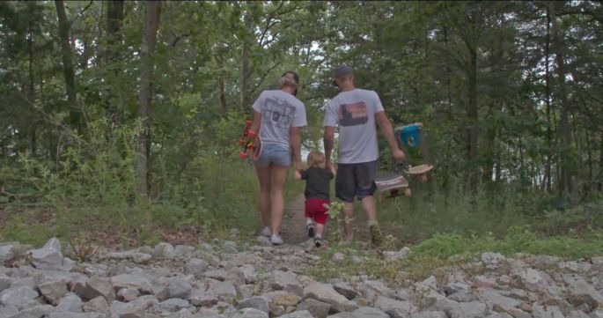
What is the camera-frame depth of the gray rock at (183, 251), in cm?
569.1
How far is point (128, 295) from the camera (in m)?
3.889
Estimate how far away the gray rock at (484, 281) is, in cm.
478.9
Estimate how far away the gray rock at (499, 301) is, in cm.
428.9
